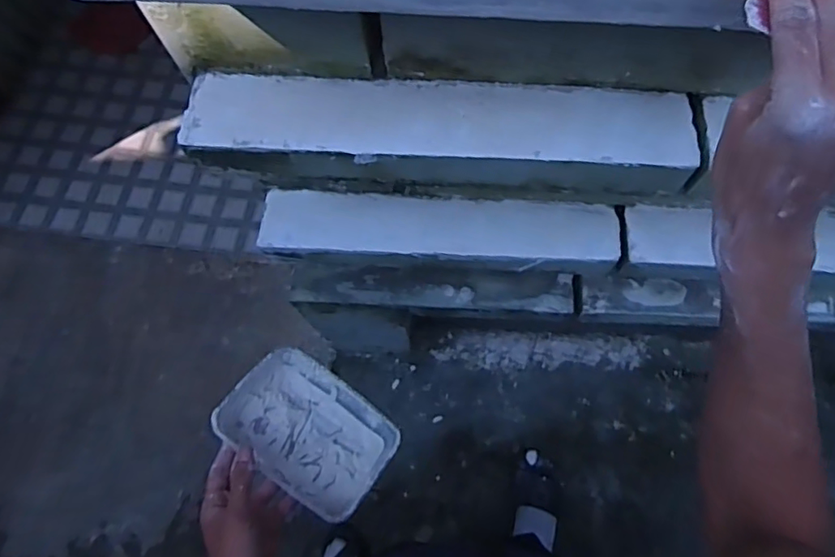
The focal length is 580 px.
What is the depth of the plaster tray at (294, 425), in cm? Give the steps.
Edges: (241, 378), (373, 485)
Physical size ≈ 17.8 cm
Size in pixels = √((373 - 241)² + (485 - 378)²) = 170 px
Distance from the camera = focal length · physical size / size in pixels = 580 · 17.8 / 170 = 60.7 cm
